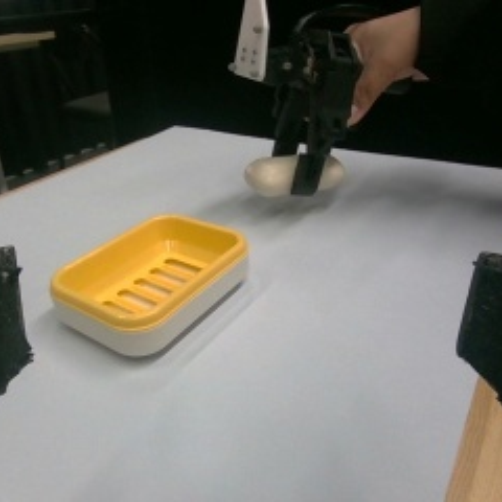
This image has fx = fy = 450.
- Find the soap. Give the pixel, then the depth in mm. If it isn't there, say unknown.
- (268,176), 410 mm
- Find the dish. Give the pixel, then the depth in mm. If it isn't there, say unknown.
- (153,275), 346 mm
